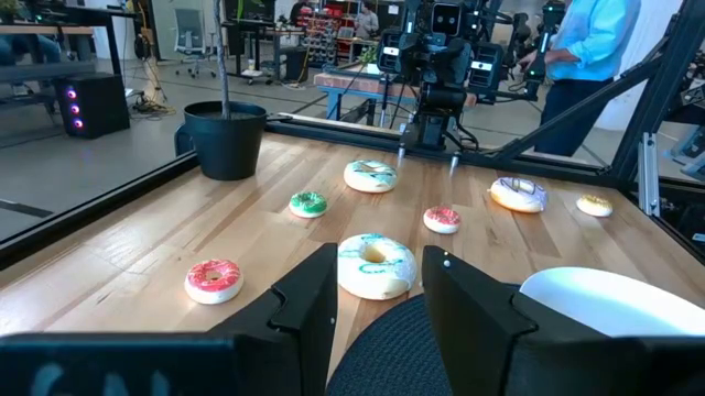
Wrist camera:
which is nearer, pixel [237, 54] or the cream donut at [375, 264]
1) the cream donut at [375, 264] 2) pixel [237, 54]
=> 1
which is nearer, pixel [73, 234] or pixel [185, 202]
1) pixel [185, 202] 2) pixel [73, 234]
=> 2
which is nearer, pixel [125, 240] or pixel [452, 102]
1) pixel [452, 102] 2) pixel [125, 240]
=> 2
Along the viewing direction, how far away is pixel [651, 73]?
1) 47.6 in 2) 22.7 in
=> 2
